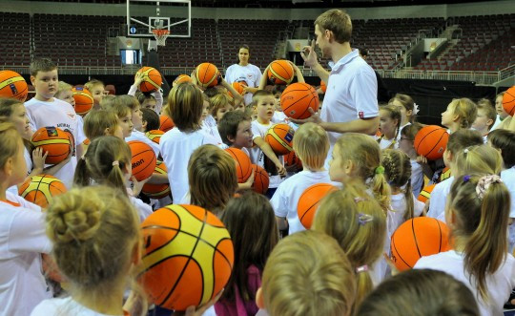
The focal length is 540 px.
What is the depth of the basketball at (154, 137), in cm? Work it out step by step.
Edge pixels: (145, 132), (159, 140)
True size: about 15.5 cm
Size in the image = sqrt((159 - 145)^2 + (140 - 132)^2) = 16 px
Depth = focal length * true size / size in the image = 540 * 15.5 / 16 = 523.1 cm
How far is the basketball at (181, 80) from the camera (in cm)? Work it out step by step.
Edge pixels: (172, 84), (192, 79)
True size: about 28.4 cm
Size in the image = sqrt((192 - 172)^2 + (84 - 79)^2) = 21 px
Depth = focal length * true size / size in the image = 540 * 28.4 / 21 = 730.3 cm
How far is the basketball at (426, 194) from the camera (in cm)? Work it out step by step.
Edge pixels: (431, 184), (423, 202)
True size: about 15.4 cm
Size in the image = sqrt((431 - 423)^2 + (202 - 184)^2) = 20 px
Depth = focal length * true size / size in the image = 540 * 15.4 / 20 = 415.8 cm
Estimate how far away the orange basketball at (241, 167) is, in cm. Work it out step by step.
Edge pixels: (230, 147), (244, 183)
True size: about 29.3 cm
Size in the image = sqrt((244 - 230)^2 + (183 - 147)^2) = 39 px
Depth = focal length * true size / size in the image = 540 * 29.3 / 39 = 405.7 cm
